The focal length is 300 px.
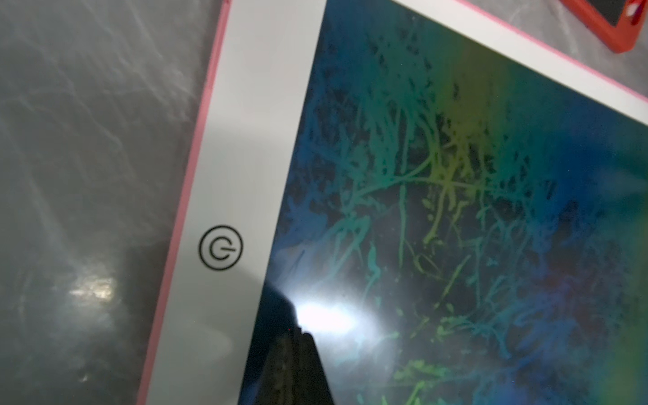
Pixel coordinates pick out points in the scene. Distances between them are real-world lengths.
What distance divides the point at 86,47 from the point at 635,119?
223mm

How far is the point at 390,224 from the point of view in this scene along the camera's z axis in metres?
0.109

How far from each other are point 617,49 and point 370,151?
0.429ft

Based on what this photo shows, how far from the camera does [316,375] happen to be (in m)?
0.076

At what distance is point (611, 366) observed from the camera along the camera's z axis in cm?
16.5

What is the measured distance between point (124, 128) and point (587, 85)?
0.182 metres

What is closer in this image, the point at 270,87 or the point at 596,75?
the point at 270,87

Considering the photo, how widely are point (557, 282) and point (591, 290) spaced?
2.4cm

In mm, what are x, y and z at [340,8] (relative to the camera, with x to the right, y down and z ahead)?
(5, -58, 92)

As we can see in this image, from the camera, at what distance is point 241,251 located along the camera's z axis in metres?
0.092

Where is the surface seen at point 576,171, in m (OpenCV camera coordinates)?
(0.110, -0.013, 0.140)

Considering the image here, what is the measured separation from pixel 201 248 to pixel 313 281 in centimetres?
3.7

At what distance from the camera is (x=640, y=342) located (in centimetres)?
17.2

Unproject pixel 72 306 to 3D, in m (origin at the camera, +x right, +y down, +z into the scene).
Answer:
(-0.068, 0.026, 0.080)

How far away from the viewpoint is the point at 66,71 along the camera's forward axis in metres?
0.071

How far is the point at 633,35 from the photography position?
5.50 inches

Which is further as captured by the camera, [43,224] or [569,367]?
[569,367]

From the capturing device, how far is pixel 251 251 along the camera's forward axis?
0.306ft

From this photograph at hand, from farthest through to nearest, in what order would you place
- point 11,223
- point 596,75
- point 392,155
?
point 596,75, point 392,155, point 11,223

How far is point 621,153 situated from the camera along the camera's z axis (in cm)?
14.9

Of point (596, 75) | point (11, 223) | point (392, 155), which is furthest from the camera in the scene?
point (596, 75)

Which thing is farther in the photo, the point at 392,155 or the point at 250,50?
the point at 392,155

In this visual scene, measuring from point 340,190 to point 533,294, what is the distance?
101 mm
